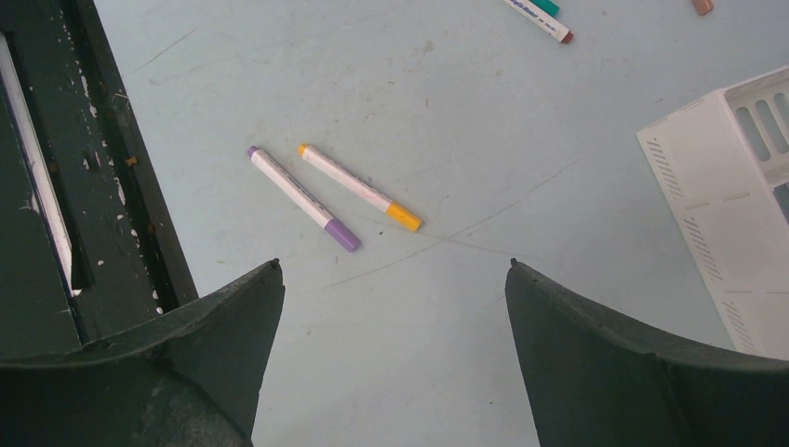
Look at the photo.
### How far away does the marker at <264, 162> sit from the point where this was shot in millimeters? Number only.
336

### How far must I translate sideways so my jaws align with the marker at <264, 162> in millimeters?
left 109

